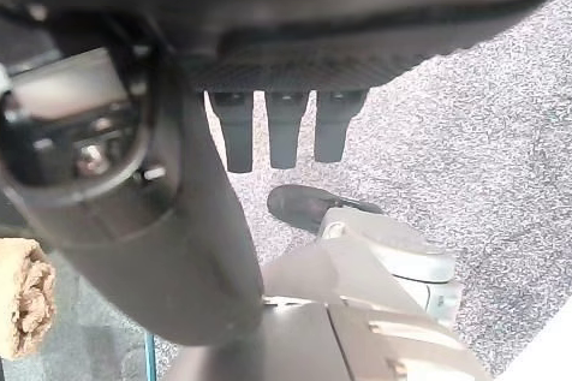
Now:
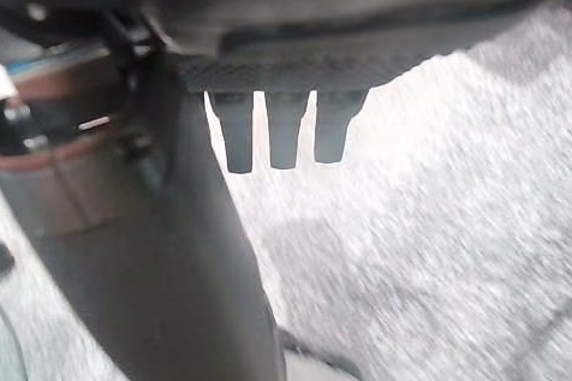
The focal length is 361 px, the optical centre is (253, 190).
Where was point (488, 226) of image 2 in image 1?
[511, 94]
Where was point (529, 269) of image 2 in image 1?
[543, 124]
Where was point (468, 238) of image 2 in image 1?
[494, 107]
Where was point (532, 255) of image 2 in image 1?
[546, 113]
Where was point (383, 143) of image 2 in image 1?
hidden
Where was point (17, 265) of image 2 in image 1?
hidden
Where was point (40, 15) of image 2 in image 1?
on the gripper
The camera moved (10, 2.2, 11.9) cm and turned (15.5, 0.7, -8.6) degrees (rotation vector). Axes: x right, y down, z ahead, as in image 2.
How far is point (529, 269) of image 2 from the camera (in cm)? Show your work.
Match in image 1: (543, 124)
Lens distortion: small
Corrected for the turn = (543, 124) rotated by (-15.5, -0.7, 8.6) degrees = (536, 266)
Parallax in x = 536 − 529 = 7 px, too small to triangulate
Depth ≈ 44.1 cm
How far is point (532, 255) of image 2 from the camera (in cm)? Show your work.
Match in image 1: (546, 113)
Lens distortion: small
Corrected for the turn = (546, 113) rotated by (-15.5, -0.7, 8.6) degrees = (538, 255)
Parallax in x = 538 − 532 = 6 px, too small to triangulate
Depth ≈ 44.5 cm
